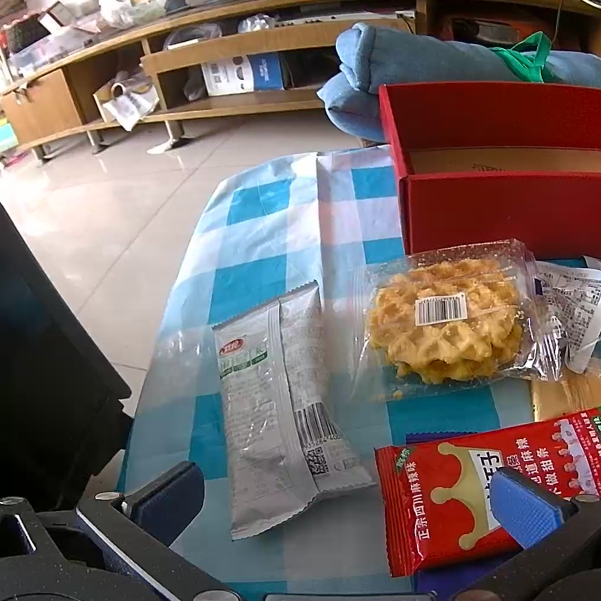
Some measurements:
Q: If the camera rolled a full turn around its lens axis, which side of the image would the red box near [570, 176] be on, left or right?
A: Right.
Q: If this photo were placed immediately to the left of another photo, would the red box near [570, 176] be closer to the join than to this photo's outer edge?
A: Yes.
